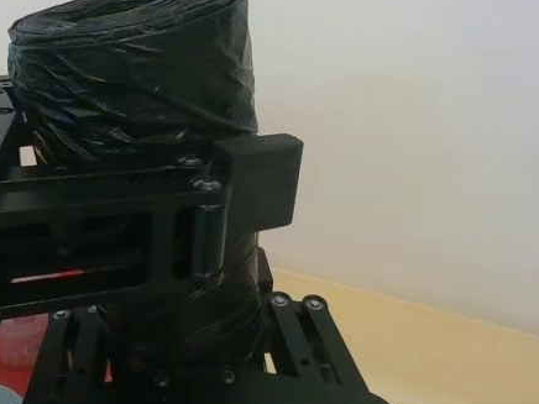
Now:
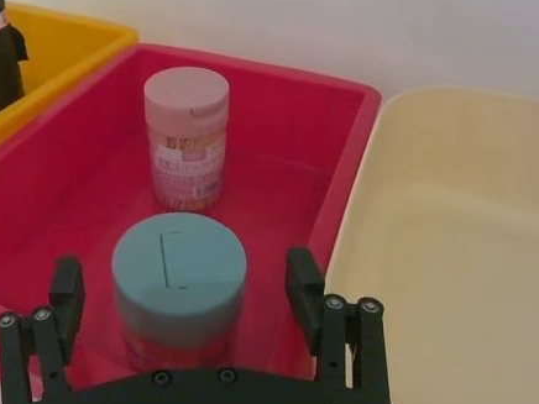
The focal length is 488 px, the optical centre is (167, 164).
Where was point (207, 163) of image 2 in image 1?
[37, 325]
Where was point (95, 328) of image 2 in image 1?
out of view
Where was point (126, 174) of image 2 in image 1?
out of view
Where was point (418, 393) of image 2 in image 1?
out of view
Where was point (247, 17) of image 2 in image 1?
hidden
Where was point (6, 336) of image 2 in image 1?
on the gripper
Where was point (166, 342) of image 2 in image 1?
out of view
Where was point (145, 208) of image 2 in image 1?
out of view
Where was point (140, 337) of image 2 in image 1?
out of view
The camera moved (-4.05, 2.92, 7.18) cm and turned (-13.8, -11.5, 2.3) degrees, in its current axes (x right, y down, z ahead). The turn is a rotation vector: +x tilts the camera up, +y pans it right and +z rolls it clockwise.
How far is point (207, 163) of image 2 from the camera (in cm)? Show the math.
Same point in image 1: (37, 325)
Lens distortion: small
Corrected for the turn = (37, 325) rotated by (13.8, 11.5, -2.3) degrees = (146, 202)
Disparity in x = 146 - 207 = -61 px
Pixels from centre = 146 - 167 = -21 px
Depth = (focal length × move right - pixels from centre × move ahead) / disparity = (488 × (-4.05) - (-21) × 7.18) / (-61) = (-1976.4 - (-150.78)) / (-61) = -1825.62 / (-61) = 29.9 cm
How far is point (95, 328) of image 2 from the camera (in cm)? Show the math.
Same point in image 1: out of view, so can't triangulate
Depth ≈ 25.3 cm
